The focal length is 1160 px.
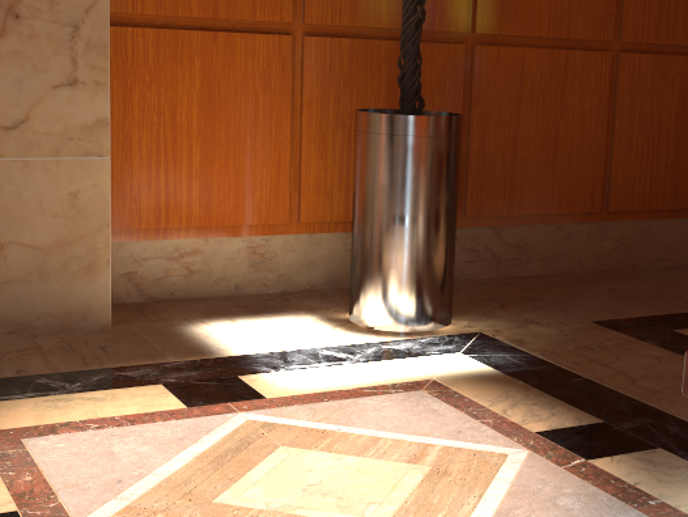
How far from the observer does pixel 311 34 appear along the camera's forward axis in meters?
4.68

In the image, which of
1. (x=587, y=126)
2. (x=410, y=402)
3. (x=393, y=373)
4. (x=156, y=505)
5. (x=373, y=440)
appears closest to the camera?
(x=156, y=505)

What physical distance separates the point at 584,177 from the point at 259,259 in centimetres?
163

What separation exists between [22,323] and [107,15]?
108cm

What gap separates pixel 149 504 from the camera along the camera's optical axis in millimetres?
2603

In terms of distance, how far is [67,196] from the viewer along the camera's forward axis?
4036mm

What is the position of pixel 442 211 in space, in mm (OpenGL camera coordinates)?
(359, 171, -4192)

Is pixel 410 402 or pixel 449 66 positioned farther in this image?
pixel 449 66

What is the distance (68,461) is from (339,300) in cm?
199

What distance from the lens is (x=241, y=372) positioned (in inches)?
144

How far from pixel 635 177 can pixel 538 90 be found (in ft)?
2.36

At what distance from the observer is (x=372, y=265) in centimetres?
422

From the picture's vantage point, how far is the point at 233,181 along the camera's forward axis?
462 cm

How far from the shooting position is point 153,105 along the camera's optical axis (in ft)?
14.5

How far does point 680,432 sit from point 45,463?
5.51 feet

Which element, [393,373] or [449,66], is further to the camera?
[449,66]

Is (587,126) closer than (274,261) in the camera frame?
No

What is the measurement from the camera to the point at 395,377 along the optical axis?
3.64 m

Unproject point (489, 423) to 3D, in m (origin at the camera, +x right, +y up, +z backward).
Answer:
(0.41, -0.46, -3.21)

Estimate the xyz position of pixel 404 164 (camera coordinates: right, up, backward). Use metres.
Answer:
(0.22, 0.33, -4.11)

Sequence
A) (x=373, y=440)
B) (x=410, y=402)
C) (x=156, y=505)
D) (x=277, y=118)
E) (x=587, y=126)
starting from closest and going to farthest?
(x=156, y=505)
(x=373, y=440)
(x=410, y=402)
(x=277, y=118)
(x=587, y=126)

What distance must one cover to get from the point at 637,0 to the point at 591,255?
1.22 m

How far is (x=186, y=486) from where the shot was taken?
2.71 m
